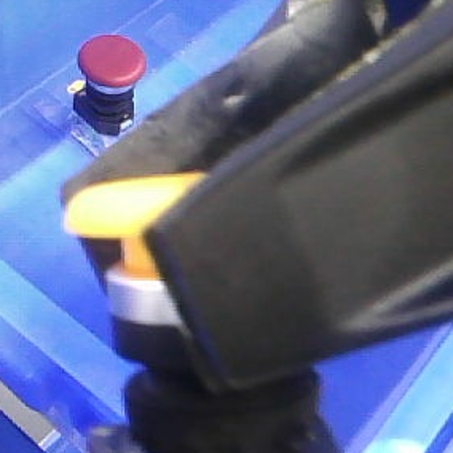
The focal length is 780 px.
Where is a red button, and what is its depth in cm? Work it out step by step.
Position in the image: (110, 59)
Endpoints: (78, 61), (145, 61)
Apparent size = 145 - 78 = 67 px
True size ~ 3.7 cm
Depth = focal length * true size / apparent size = 780 * 3.7 / 67 = 43.1 cm
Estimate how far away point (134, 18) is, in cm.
55.9
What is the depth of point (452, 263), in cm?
8.9
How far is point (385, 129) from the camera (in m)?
0.084
